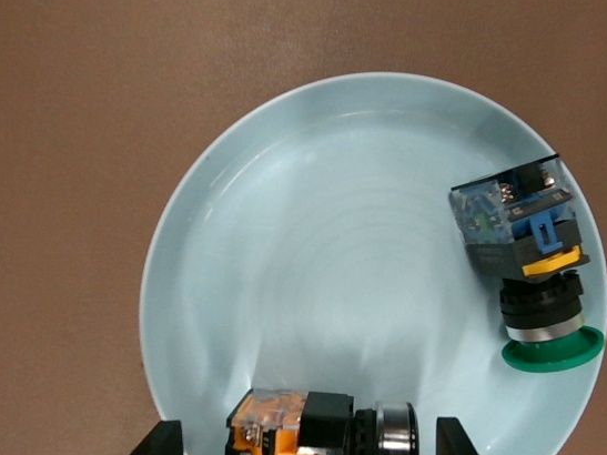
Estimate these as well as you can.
> If a robot asked for the leftmost of the green cap near (555,352) and the orange switch picked the green cap near (555,352), did it make a mistake?
yes
> If a pointer landed on the orange switch when it was meant for the green cap near (555,352), which direction would correct it, right or left?
right
> If pixels are streamed from the bottom row upward, does the orange switch arrive after the green cap near (555,352)?
no
